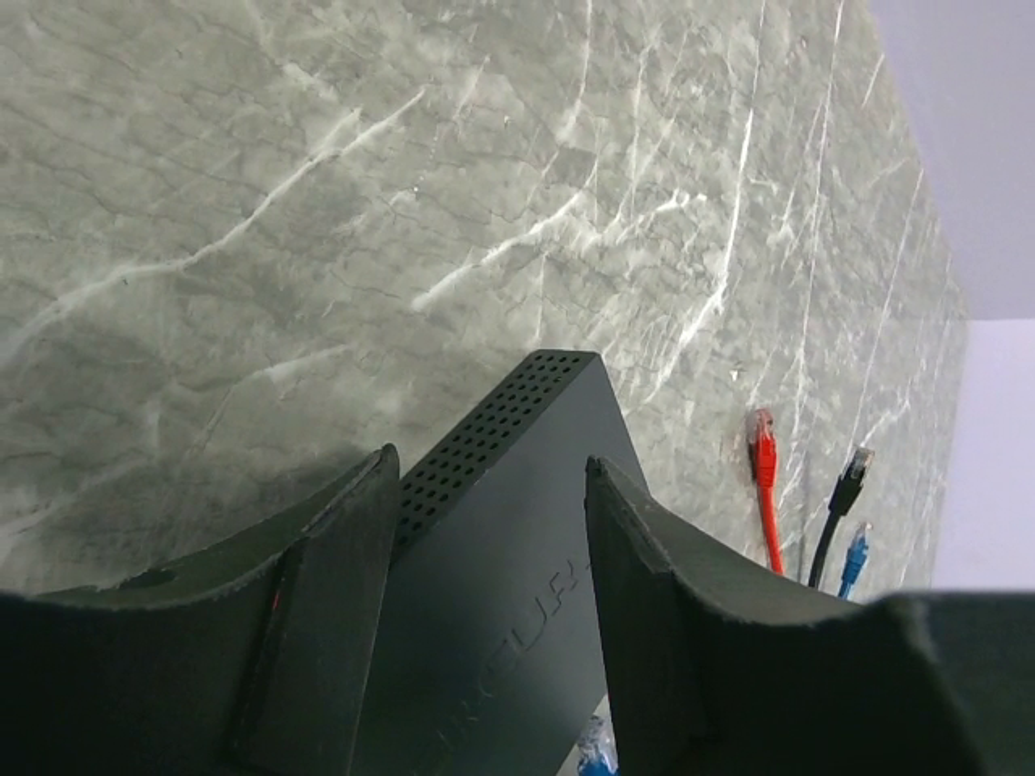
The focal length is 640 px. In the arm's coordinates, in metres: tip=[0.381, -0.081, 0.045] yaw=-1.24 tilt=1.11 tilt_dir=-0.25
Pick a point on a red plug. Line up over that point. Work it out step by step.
Red plug: pixel (760, 437)
Spot straight below the gripper: (427, 457)
Error right in the image ~ 0.220 m
Error up in the image ~ -0.010 m (measured parallel to the ground, though from here the point appears above the landing spot)
Image right, in the arm's axes = (cos(yaw), sin(yaw)) = (cos(-1.24), sin(-1.24)) = (0.325, -0.946)
Image up, in the arm's axes = (-sin(yaw), cos(yaw)) = (0.946, 0.325)
Move = error right * image right + error up * image up = 0.220 * (0.325, -0.946) + (-0.010) * (0.946, 0.325) = (0.062, -0.211) m
New position = tip + move = (0.381, -0.081) + (0.062, -0.211) = (0.443, -0.292) m
Distance to move = sqrt(0.062**2 + (-0.211)**2) = 0.220 m
Lined up before the move (within 0.02 m)? 0.220 >= 0.02, so no
